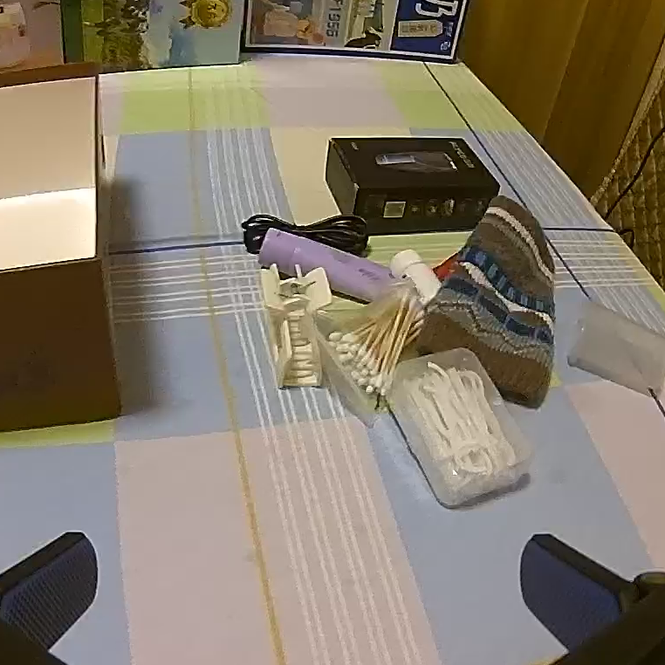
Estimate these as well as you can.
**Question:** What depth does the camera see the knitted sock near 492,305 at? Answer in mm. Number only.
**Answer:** 422

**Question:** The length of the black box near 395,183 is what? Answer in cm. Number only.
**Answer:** 13.9

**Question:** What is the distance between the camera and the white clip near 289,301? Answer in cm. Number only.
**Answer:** 38.7

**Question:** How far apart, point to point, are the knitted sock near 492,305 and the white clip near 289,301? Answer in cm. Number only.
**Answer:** 13.9

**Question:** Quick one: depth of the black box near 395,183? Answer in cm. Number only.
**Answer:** 48.5

